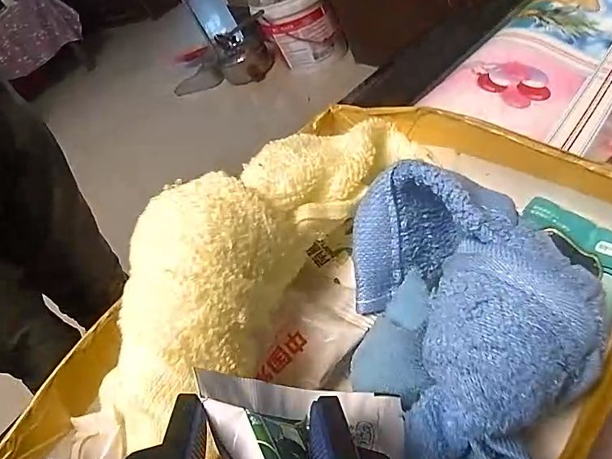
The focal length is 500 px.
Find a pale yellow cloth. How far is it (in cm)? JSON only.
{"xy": [220, 244], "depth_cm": 15.2}
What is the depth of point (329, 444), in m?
0.099
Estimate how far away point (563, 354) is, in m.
0.116
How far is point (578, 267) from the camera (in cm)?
12.9
